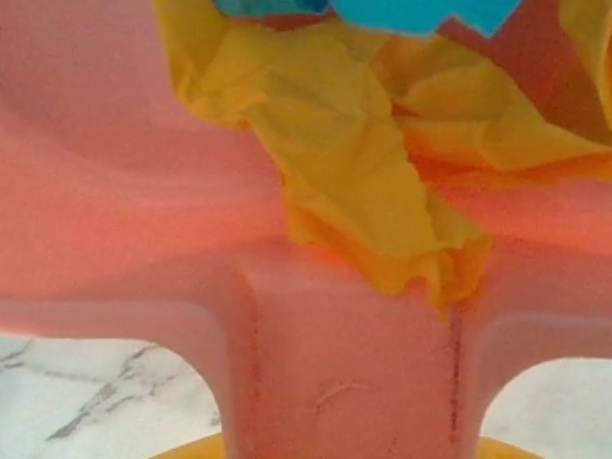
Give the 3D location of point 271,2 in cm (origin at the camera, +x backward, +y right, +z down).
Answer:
(-7.2, -0.4, -2.3)

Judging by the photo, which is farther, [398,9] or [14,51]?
[14,51]

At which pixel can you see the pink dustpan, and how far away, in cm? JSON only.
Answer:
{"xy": [2, 107], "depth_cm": 9.5}

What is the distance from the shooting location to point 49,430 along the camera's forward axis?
11.8 centimetres

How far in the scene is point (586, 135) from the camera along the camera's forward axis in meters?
0.077

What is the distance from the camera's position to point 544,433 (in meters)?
0.111

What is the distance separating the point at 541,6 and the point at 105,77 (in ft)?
0.185

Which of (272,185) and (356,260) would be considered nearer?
(356,260)

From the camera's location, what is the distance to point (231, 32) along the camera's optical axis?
75 millimetres

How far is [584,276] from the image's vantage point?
73 mm

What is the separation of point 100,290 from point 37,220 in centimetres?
2.1

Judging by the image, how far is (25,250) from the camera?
80mm

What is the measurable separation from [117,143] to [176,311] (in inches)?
1.56

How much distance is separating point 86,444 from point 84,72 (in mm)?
64

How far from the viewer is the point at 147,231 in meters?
0.089

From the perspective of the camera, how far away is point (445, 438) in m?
0.071

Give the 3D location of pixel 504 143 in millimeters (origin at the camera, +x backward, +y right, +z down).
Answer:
(-73, 22, -9)
